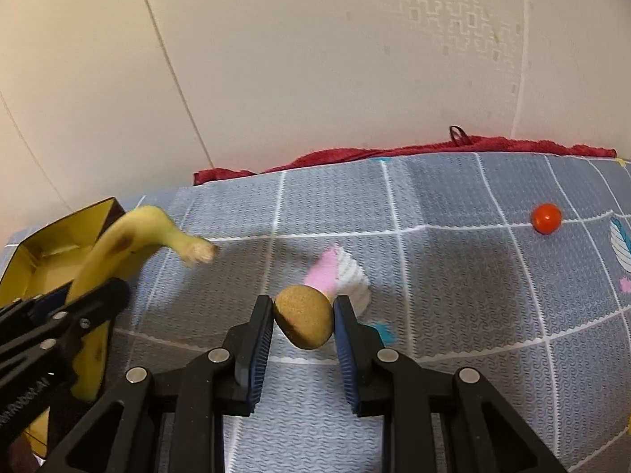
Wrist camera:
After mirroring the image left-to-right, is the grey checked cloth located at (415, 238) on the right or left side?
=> left
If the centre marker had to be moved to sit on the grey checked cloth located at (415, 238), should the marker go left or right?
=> right
